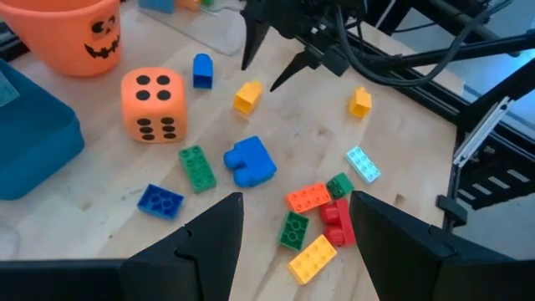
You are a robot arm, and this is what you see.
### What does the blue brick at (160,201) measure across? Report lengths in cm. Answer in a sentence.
The real width of the blue brick at (160,201) is roughly 3.3 cm.

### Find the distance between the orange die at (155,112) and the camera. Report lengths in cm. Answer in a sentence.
The distance between the lens and the orange die at (155,112) is 33.9 cm.

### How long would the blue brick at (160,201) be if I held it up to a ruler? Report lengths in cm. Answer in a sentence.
The real-world length of the blue brick at (160,201) comes to approximately 4.8 cm.

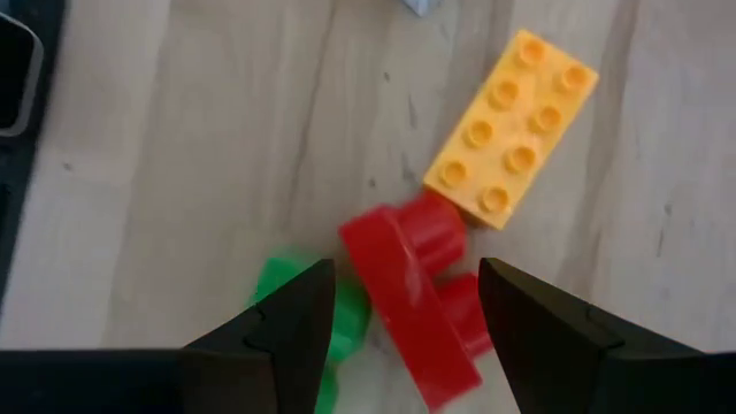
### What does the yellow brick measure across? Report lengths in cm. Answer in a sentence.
The real width of the yellow brick is roughly 3.1 cm.

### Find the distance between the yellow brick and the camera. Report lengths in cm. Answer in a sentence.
The distance between the lens and the yellow brick is 12.4 cm.

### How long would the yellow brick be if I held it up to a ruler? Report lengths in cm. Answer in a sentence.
The real-world length of the yellow brick comes to approximately 6.2 cm.

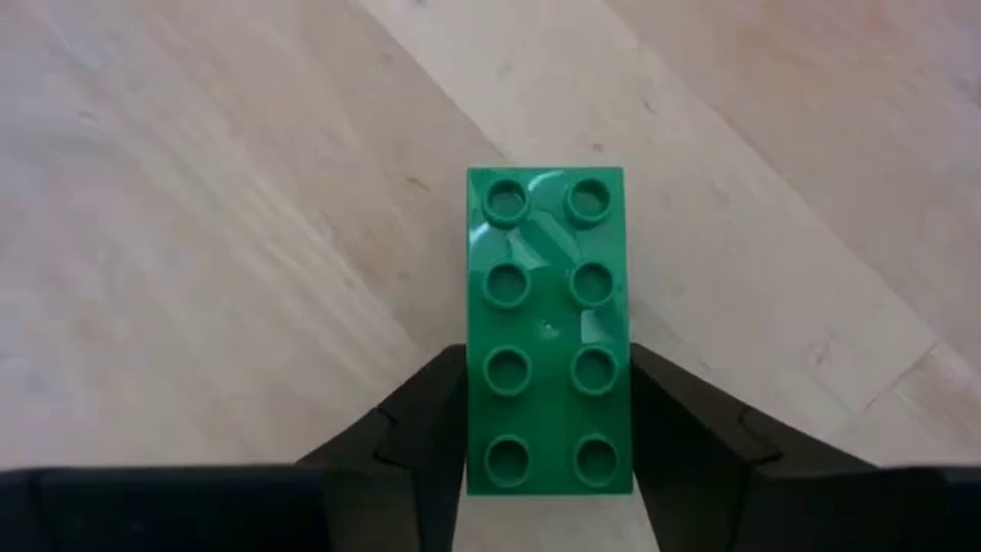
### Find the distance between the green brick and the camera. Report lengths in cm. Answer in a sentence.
The distance between the lens and the green brick is 9.5 cm.

